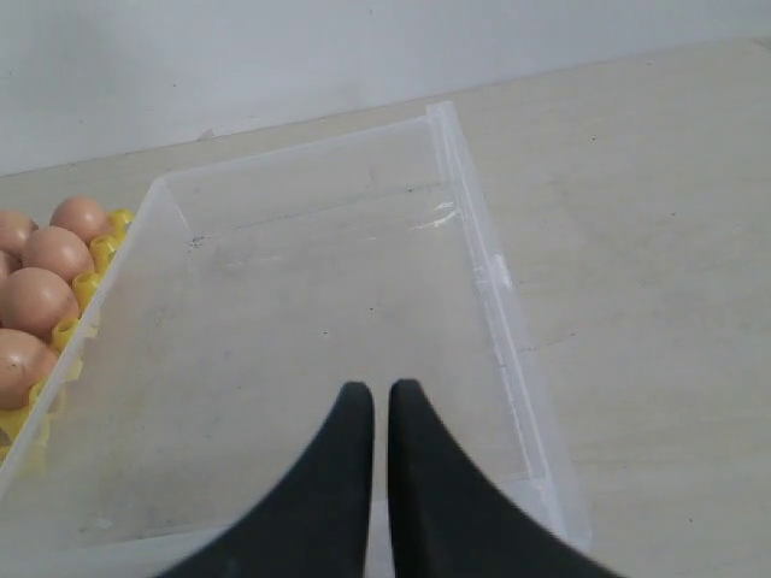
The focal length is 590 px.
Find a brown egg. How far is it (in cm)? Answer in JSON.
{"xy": [36, 298], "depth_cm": 35.8}
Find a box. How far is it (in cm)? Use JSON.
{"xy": [274, 277], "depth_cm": 44.5}
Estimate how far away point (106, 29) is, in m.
0.62
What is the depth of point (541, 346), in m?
0.34
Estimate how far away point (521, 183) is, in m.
0.49
